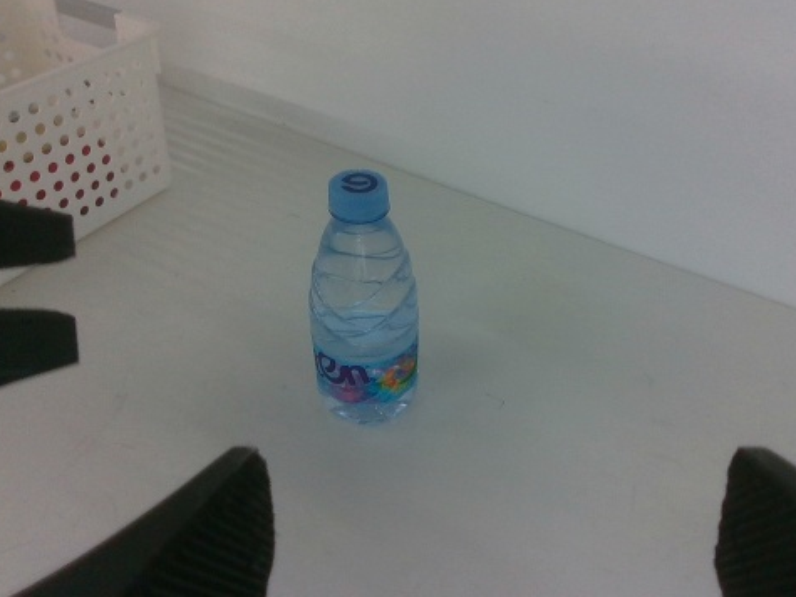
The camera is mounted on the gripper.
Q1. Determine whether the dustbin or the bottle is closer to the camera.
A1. the bottle

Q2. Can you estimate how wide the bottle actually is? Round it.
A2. Probably around 0.06 meters.

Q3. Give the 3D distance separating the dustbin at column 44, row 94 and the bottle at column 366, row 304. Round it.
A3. Approximately 0.31 meters.

